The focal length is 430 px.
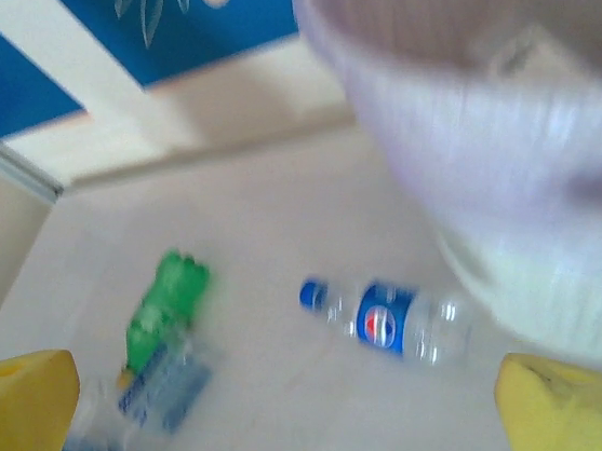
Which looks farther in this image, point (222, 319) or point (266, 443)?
point (222, 319)

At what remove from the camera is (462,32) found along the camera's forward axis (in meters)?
0.317

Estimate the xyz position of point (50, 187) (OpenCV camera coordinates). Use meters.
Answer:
(-0.519, -0.079, 0.850)

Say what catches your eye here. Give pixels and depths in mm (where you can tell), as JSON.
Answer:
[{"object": "green bottle", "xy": [166, 305], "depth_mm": 469}, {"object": "clear blue-labelled bottle", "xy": [386, 324]}]

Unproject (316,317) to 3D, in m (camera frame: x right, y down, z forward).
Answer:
(0.015, 0.095, 0.439)

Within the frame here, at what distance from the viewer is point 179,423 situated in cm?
43.5

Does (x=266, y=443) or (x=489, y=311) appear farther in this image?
(x=266, y=443)

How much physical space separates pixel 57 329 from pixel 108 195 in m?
0.242

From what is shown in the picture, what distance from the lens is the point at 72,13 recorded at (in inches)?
19.50

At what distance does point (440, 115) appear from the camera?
127mm

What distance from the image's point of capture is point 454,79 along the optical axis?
0.120m

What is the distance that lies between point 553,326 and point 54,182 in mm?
902

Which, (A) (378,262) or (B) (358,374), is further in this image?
(A) (378,262)

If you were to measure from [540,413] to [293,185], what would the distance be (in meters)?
0.479

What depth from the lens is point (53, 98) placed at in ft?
2.083

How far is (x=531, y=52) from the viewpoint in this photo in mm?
259

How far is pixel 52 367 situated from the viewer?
0.084 m

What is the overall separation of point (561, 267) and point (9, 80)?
2.426 ft
